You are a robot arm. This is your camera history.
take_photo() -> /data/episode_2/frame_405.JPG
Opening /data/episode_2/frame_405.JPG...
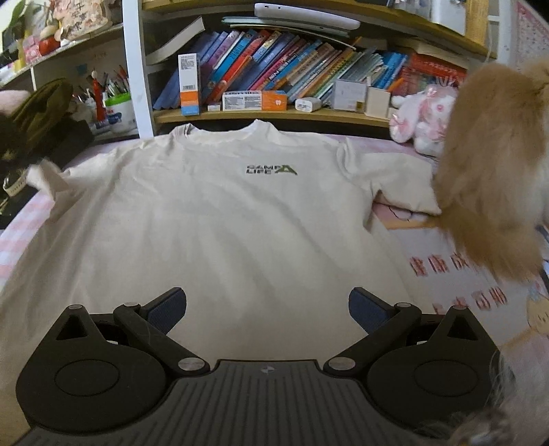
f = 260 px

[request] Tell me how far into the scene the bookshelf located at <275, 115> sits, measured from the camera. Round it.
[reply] 54 cm
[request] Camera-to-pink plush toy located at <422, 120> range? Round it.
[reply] 46 cm
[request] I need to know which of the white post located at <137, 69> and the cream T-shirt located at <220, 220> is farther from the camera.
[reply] the white post
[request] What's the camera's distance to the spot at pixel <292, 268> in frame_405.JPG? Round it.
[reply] 24 cm
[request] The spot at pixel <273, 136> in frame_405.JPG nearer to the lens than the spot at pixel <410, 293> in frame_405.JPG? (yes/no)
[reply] no
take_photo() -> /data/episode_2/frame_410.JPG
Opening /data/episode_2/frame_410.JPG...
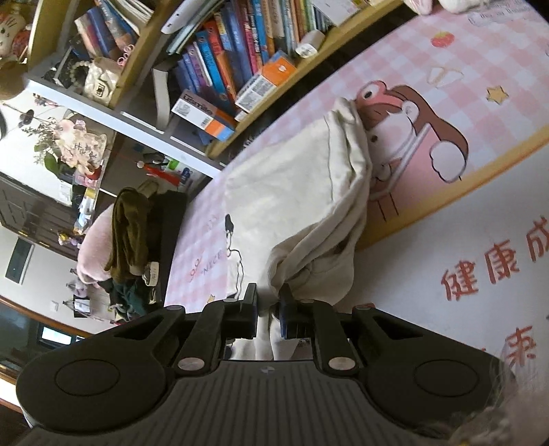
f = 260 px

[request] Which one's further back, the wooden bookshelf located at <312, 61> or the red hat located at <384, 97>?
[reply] the wooden bookshelf
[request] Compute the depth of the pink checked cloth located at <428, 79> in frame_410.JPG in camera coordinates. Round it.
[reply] 22 cm
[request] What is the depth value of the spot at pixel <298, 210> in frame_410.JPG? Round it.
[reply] 29 cm
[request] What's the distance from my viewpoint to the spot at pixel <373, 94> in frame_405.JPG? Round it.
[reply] 53 cm
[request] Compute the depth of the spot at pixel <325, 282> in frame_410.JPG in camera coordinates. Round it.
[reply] 17 cm
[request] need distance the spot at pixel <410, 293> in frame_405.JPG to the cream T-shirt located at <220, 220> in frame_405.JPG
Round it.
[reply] 22 cm
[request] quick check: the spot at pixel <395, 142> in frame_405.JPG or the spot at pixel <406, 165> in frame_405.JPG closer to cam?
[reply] the spot at pixel <406, 165> in frame_405.JPG
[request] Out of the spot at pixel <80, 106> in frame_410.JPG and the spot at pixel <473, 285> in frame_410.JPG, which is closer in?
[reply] the spot at pixel <473, 285> in frame_410.JPG
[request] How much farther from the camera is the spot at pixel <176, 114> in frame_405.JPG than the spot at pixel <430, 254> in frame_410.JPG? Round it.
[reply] 36 cm
